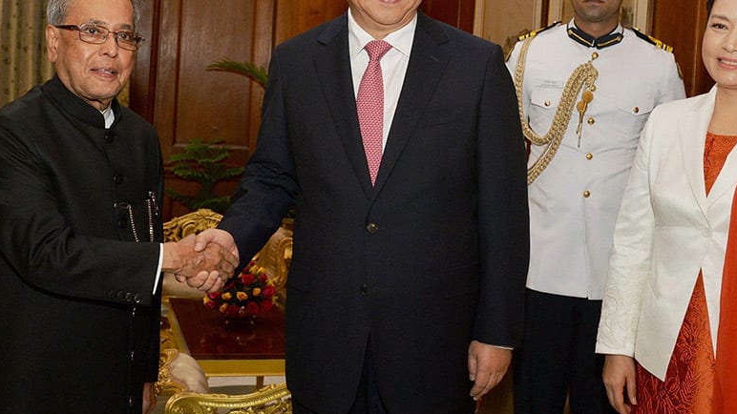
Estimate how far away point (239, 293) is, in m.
4.02
